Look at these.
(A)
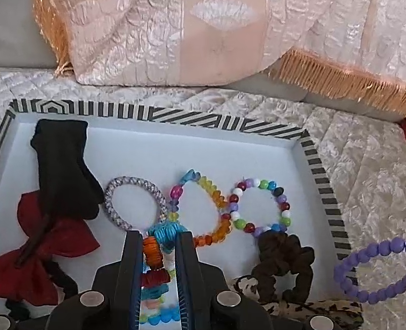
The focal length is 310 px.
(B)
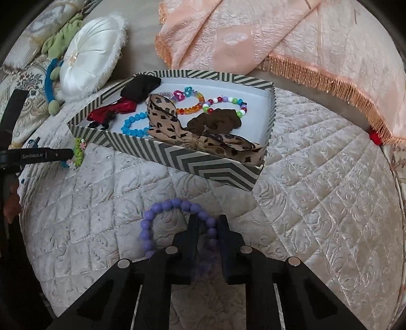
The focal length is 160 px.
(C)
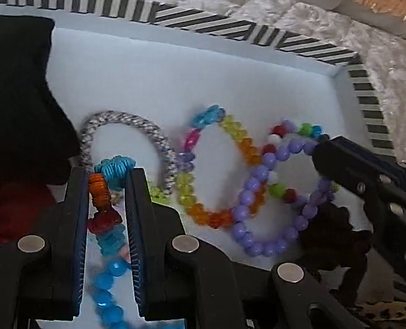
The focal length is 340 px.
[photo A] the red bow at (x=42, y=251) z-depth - 8 inches.
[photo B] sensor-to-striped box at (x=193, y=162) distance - 5 inches.
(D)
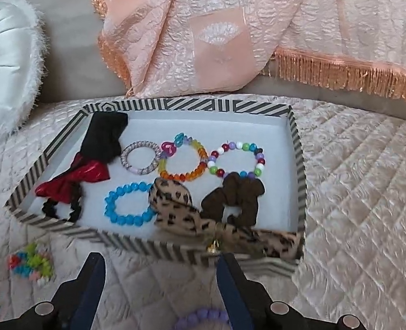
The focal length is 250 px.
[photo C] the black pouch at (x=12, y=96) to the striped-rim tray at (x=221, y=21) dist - 6 inches.
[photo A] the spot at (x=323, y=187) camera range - 12 inches.
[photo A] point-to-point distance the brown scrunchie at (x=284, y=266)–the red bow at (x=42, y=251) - 8 inches.
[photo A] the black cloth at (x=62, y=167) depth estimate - 9 inches.
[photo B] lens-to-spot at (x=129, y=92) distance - 9 inches.
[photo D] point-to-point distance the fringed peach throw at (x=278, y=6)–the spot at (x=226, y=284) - 15 inches.
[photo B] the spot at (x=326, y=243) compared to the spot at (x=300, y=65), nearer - The spot at (x=326, y=243).
